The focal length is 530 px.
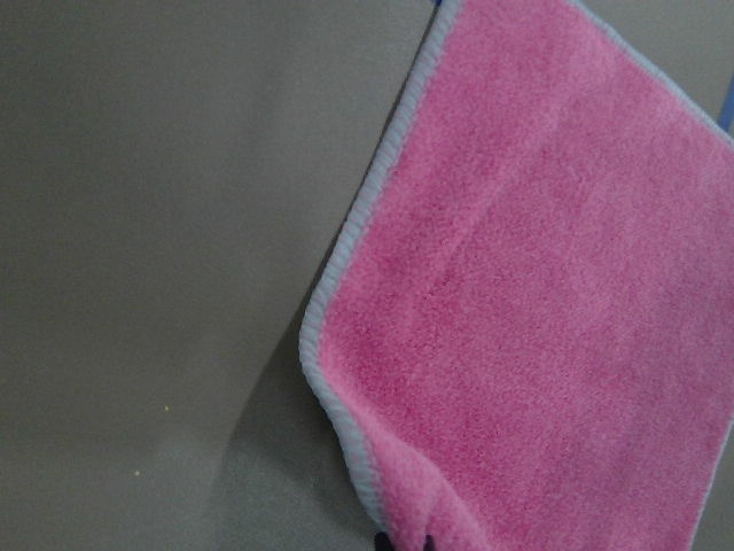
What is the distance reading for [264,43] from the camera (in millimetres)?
158

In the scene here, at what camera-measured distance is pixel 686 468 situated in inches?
10.51

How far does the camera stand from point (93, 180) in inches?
5.66

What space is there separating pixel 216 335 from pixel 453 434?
96 millimetres

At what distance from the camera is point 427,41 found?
18.0 cm

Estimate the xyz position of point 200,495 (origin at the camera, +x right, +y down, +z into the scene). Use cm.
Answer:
(-5.2, 6.8, 16.6)

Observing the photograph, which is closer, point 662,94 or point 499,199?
point 499,199

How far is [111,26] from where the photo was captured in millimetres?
141

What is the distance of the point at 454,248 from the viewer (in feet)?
0.628

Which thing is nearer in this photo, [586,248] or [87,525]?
[87,525]

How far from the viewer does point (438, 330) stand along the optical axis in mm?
192

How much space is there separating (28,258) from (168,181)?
0.041 meters

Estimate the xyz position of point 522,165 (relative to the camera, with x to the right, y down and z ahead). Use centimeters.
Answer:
(5.9, -4.2, 20.2)

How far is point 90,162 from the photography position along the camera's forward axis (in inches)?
5.63

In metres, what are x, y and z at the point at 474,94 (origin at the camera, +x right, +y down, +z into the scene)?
(0.038, -0.065, 0.190)

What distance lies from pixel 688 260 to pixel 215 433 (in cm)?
22.2

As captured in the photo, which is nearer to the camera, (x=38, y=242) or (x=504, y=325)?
(x=38, y=242)

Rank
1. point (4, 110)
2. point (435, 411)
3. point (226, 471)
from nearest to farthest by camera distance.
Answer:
point (4, 110), point (226, 471), point (435, 411)

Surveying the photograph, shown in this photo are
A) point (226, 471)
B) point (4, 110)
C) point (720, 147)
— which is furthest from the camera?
point (720, 147)

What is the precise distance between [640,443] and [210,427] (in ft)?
0.648

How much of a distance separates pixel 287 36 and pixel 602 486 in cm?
22.6

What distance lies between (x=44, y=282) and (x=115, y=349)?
26mm

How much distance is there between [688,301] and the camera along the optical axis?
0.826ft
